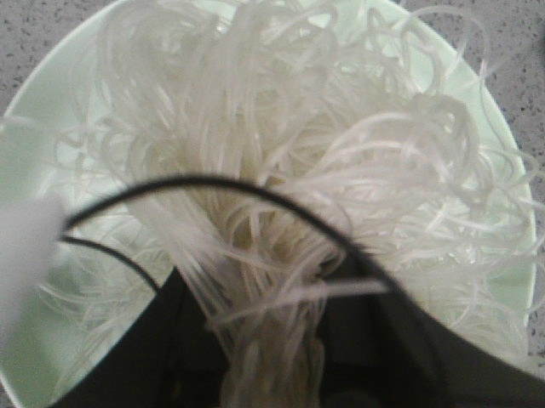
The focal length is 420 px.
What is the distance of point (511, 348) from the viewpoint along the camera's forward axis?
0.499 feet

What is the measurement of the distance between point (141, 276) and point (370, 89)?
100 mm

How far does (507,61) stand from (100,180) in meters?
0.170

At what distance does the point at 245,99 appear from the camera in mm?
120

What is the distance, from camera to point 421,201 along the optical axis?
136 mm

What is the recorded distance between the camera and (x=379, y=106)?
0.140 meters

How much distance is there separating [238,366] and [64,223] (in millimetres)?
87

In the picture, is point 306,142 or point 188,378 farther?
point 306,142

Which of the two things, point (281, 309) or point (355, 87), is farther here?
point (355, 87)

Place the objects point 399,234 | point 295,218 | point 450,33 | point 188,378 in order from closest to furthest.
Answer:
point 188,378, point 295,218, point 399,234, point 450,33

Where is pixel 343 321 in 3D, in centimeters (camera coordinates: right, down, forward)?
(1.5, 2.8, 8.7)

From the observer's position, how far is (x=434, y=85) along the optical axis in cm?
15.7

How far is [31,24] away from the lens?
0.149 metres

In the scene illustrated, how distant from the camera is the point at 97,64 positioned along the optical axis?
0.437 ft

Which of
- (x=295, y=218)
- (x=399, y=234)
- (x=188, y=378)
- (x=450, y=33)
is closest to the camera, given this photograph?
(x=188, y=378)

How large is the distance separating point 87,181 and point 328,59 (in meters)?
0.090

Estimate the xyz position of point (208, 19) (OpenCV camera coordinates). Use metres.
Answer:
(-0.021, -0.054, 0.137)

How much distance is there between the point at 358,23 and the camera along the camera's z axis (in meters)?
0.156

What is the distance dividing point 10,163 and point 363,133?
110 millimetres

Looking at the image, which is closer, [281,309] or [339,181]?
[281,309]

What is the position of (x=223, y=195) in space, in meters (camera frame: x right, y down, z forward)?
(-0.013, 0.003, 0.112)

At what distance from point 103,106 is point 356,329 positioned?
0.105 m

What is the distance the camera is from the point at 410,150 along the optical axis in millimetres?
131
